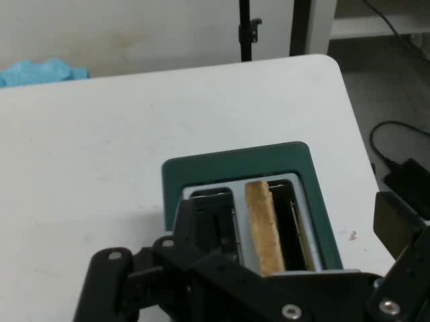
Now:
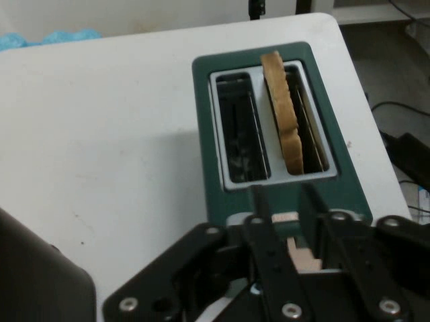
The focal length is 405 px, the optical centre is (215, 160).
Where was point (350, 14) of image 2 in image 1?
[350, 27]
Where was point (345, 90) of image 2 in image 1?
[348, 159]
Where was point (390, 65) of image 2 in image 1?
[393, 79]
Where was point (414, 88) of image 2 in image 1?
[419, 106]
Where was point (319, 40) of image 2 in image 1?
[319, 91]
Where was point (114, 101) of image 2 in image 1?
[79, 167]
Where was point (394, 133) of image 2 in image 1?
[396, 158]
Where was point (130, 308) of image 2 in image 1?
on the gripper
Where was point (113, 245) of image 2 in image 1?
out of view
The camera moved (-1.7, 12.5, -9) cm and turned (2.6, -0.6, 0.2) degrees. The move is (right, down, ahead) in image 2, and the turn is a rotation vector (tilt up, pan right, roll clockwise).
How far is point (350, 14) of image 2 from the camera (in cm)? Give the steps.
In image 1: (350, 27)
Lens distortion: small
Without the rotation = (350, 27) rotated by (-2.6, 0.6, -0.2) degrees = (352, 46)
Parallax in y = 46 - 14 = 32 px
Pixels from centre = 46 - 160 = -114 px
Depth = (focal length * move down - pixels from centre * move ahead) / parallax = (405 * 12.5 - (-114) * (-9)) / 32 = (5062.5 - 1026) / 32 = 4036.5 / 32 = 126.1 cm
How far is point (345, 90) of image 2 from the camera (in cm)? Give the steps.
In image 1: (348, 159)
Lens distortion: small
Without the rotation = (348, 159) rotated by (-2.6, 0.6, -0.2) degrees = (353, 177)
Parallax in y = 177 - 90 = 87 px
Pixels from centre = 177 - 160 = 17 px
Depth = (focal length * move down - pixels from centre * move ahead) / parallax = (405 * 12.5 - 17 * (-9)) / 87 = (5062.5 - (-153)) / 87 = 5215.5 / 87 = 59.9 cm
